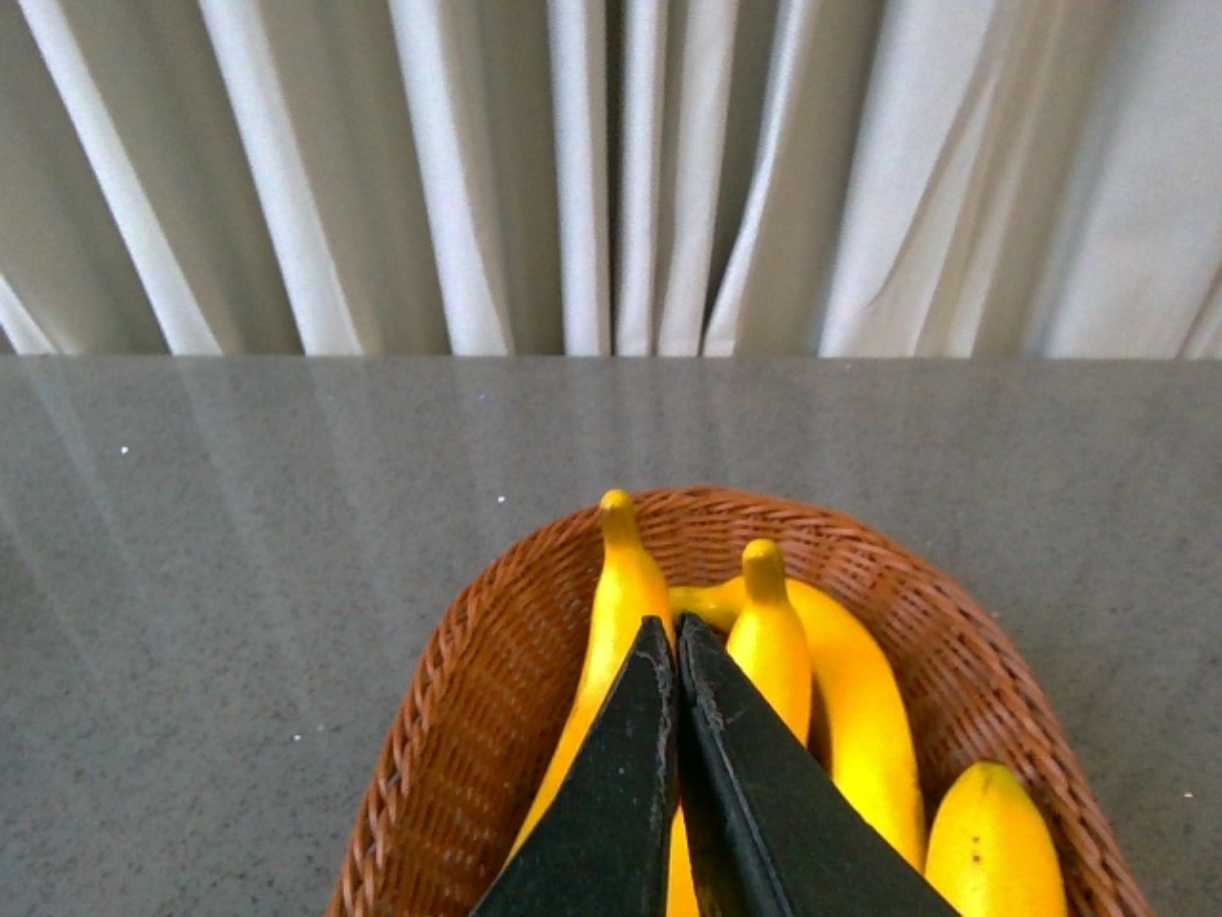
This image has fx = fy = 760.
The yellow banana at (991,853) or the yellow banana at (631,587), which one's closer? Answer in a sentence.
The yellow banana at (991,853) is closest.

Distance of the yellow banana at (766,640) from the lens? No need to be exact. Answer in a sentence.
The yellow banana at (766,640) sits about 28cm away.

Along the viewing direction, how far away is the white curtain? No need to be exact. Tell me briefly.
54cm from the camera.

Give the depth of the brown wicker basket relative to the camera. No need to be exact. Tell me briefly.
Maybe 32cm.

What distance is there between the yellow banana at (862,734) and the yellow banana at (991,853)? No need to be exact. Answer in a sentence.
My estimate is 7cm.

